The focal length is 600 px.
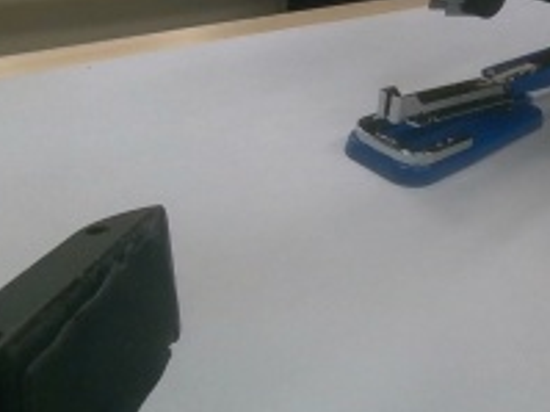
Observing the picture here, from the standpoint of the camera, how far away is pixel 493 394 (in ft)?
0.620

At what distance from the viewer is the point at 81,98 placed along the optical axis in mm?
378

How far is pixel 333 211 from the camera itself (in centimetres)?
28.0

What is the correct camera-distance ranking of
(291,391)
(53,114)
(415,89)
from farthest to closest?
1. (415,89)
2. (53,114)
3. (291,391)

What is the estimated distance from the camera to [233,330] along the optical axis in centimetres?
21.8

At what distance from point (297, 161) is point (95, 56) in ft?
0.641

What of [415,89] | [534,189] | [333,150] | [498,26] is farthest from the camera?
[498,26]

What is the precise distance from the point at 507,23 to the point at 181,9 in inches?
49.98

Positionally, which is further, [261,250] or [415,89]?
[415,89]

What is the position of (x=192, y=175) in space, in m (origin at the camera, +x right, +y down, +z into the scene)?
(-0.039, -0.015, 0.306)

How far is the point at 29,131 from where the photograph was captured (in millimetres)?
343

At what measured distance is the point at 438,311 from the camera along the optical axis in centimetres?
22.3

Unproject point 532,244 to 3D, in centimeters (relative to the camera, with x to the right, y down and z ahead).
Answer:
(11.6, 1.8, 25.7)

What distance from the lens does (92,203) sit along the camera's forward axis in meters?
0.286

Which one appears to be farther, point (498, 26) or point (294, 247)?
point (498, 26)

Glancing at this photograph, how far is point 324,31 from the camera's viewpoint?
50.1cm

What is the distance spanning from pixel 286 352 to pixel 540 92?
0.991 feet

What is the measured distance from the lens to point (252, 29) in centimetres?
51.7

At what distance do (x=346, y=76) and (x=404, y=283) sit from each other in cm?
22.4

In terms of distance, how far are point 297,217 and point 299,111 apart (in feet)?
0.375

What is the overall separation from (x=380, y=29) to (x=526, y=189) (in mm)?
270

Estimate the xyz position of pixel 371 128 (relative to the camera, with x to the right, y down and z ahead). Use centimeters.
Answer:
(5.2, -4.1, 31.4)

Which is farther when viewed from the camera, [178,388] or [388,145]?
[388,145]
